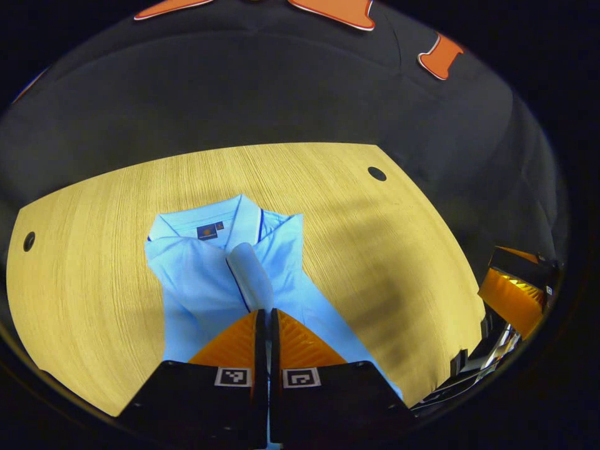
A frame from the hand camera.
Input: I need the actual distance from the surface at (267, 244) to the surface at (334, 85), not the on-screen one.
a. 0.894 metres
b. 0.222 metres
c. 0.562 metres
d. 0.353 metres
Output: d.
Input: Is distance camera to the surface at (312, 349) smaller than 0.06 metres?
a. No
b. Yes
Output: a.
Input: Tell me the distance from the viewpoint to the surface at (249, 145).
a. 0.227 metres
b. 0.405 metres
Output: b.
Input: What's the z-distance of the surface at (189, 150) from the camera?
a. 0.713 metres
b. 0.332 metres
Output: b.
Input: Between the surface at (384, 207) and the surface at (312, 349), what's the distance?
a. 0.367 metres
b. 0.571 metres
Output: a.
Input: What's the distance from my viewpoint to the surface at (267, 244)?
a. 0.495 metres
b. 0.274 metres
Output: b.
Input: The surface at (405, 193) — depth?
a. 0.244 metres
b. 0.454 metres
c. 0.843 metres
Output: b.
Input: Range to the surface at (384, 207)?
a. 0.194 metres
b. 0.395 metres
c. 0.277 metres
Output: b.
